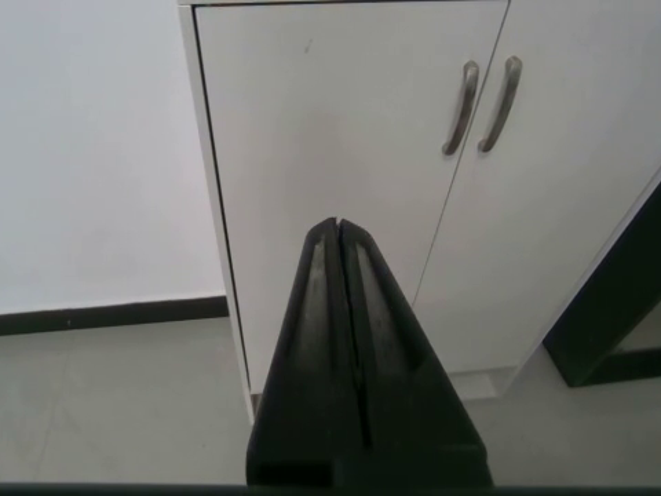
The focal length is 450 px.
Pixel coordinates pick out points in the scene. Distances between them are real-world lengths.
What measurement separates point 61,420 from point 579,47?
946 millimetres

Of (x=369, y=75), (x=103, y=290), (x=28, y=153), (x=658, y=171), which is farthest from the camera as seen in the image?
(x=103, y=290)

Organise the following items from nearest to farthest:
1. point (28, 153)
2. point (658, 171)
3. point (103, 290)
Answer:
1. point (658, 171)
2. point (28, 153)
3. point (103, 290)

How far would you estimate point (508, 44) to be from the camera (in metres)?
0.366

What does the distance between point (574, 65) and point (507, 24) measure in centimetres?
8.3

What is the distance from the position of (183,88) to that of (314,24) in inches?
13.86

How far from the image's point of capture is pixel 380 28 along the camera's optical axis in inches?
13.00

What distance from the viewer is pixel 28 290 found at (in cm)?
82.6

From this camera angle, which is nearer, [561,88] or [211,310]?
[561,88]

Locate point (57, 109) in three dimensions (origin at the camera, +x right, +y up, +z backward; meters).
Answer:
(-0.380, 0.192, -0.601)

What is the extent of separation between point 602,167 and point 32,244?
849 millimetres

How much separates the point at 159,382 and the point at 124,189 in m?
0.388

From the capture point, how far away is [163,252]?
81.4 cm

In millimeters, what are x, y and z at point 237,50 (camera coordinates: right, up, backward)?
(-67, 140, -317)

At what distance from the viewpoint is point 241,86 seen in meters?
0.338

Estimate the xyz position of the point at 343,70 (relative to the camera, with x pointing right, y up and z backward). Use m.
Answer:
(0.009, 0.135, -0.348)

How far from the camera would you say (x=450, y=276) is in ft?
1.904

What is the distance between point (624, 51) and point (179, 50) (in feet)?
1.588

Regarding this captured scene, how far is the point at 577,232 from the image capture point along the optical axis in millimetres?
561

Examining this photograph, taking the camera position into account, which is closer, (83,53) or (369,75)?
(369,75)

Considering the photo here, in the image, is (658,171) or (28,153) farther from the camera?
(28,153)

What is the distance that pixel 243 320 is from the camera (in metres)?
0.555

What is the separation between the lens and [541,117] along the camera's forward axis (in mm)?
427
